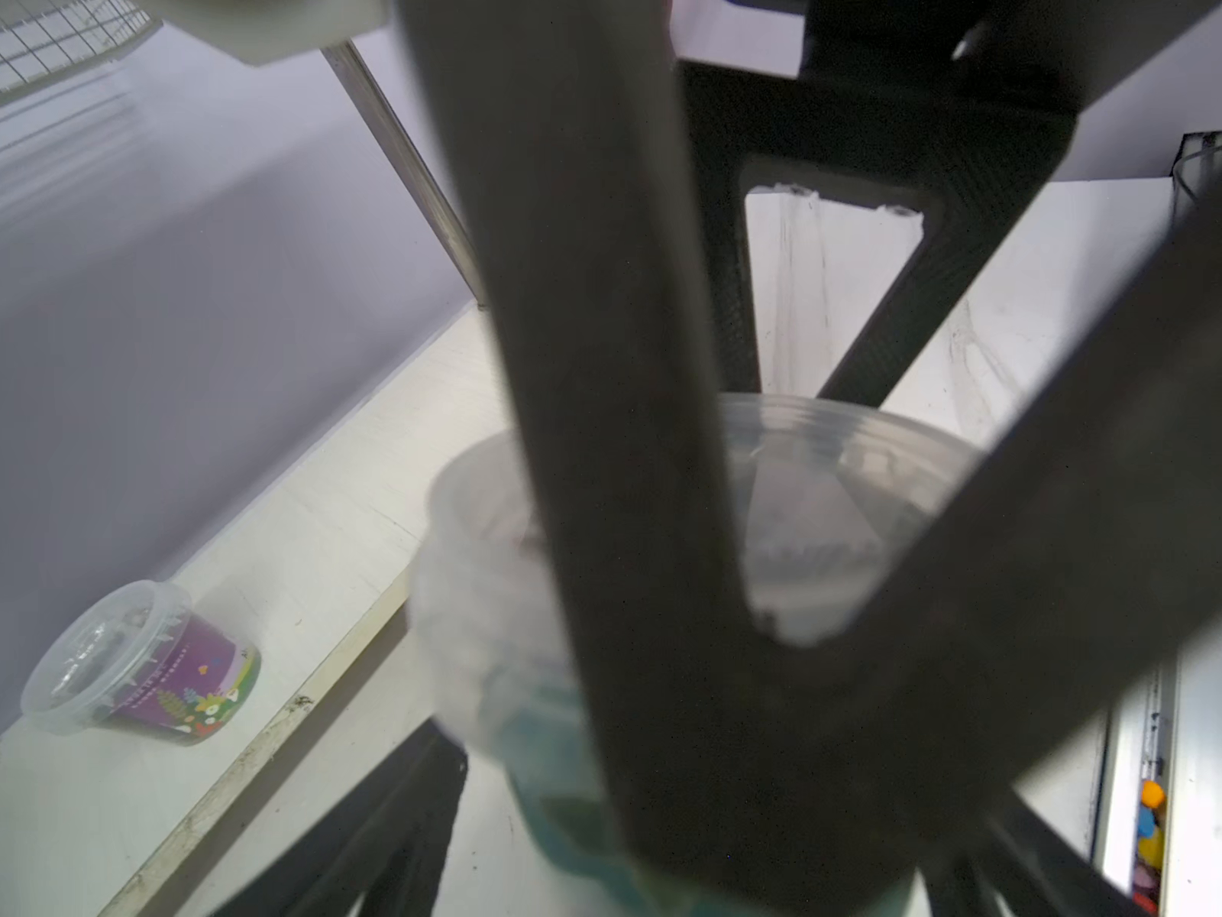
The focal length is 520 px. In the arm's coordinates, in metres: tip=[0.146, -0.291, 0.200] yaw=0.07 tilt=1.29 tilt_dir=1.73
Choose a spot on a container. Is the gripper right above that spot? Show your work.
Container: pixel (140, 666)
Where the gripper would land: (793, 873)
Gap right in the image ≈ -0.287 m
Gap up in the image ≈ 0.075 m
Image right, in the arm's axes = (cos(yaw), sin(yaw)) = (cos(0.07), sin(0.07)) = (0.998, 0.070)
Image up, in the arm's axes = (-sin(yaw), cos(yaw)) = (-0.070, 0.998)
Move = gap right * image right + gap up * image up = -0.287 * (0.998, 0.070) + 0.075 * (-0.070, 0.998) = (-0.292, 0.055) m
New position = tip + move = (0.146, -0.291) + (-0.292, 0.055) = (-0.146, -0.236) m
Distance to move = sqrt((-0.292)^2 + 0.055^2) = 0.297 m
Lined up (within 0.02 m)? 0.297 >= 0.02, so no
